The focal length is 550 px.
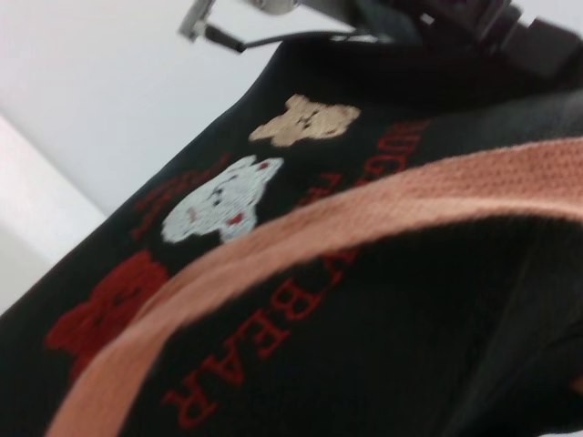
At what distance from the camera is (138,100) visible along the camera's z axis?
69.7 cm

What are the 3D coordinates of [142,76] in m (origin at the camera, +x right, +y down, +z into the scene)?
(-0.191, -0.177, 0.684)

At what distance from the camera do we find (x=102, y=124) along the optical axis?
70.6 centimetres

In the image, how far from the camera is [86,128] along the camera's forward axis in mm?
708

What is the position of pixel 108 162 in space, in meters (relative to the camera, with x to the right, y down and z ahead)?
(-0.246, -0.075, 0.723)

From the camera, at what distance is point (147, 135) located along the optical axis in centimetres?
71.3

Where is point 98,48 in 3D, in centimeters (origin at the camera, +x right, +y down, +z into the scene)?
(-23.8, -20.5, 66.7)

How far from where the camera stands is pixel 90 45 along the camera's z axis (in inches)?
26.15

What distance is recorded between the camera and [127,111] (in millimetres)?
702

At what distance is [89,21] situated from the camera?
0.651m

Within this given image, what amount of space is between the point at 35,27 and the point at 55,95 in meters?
0.080

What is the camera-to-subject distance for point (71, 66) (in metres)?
0.675

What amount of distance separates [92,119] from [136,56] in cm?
10.0

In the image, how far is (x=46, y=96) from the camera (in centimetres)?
69.0
